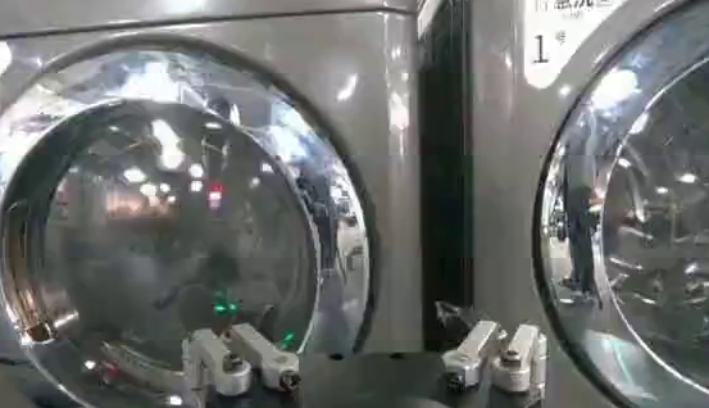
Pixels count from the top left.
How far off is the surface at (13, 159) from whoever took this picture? 51.4 centimetres
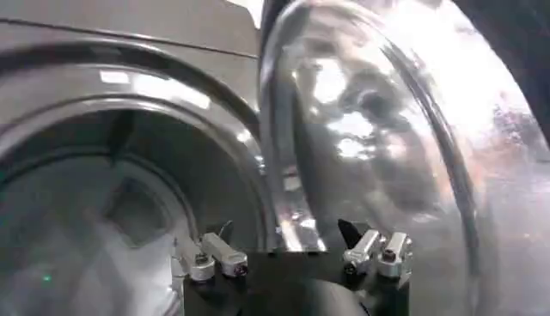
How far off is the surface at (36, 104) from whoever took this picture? 33.4 centimetres
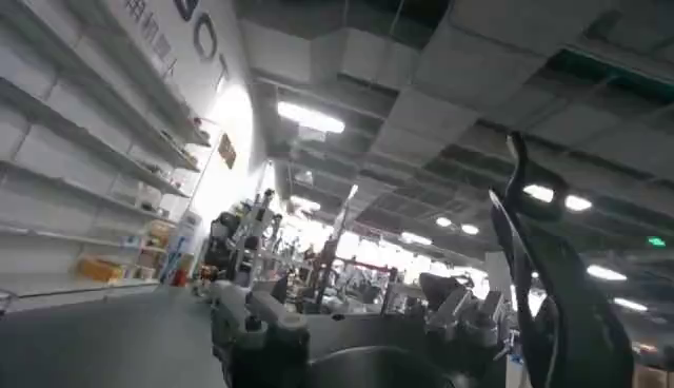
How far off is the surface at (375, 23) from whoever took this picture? 323.4 centimetres
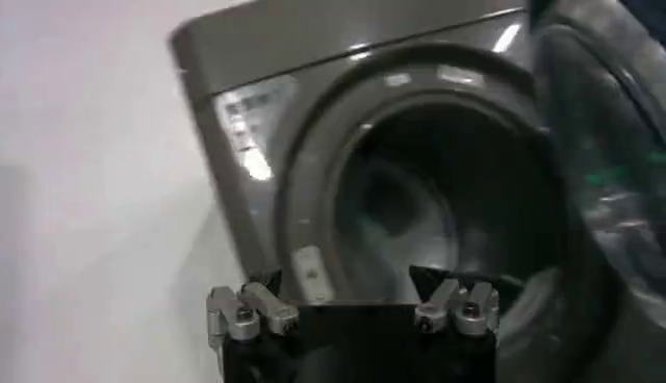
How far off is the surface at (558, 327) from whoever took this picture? 53.0 centimetres
